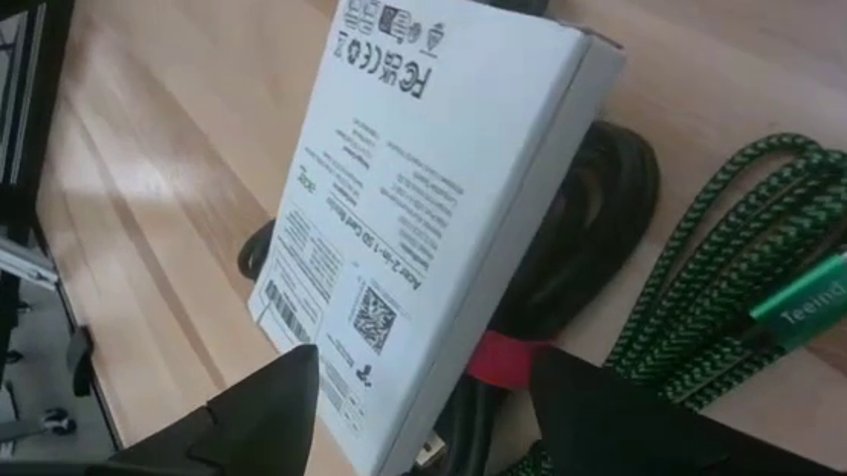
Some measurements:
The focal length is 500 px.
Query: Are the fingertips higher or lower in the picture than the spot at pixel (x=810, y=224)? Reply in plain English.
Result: The fingertips are lower in the picture.
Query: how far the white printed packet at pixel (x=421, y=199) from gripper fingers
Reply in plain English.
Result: Something like 0.037m.
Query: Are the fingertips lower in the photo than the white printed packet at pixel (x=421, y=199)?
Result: Yes.
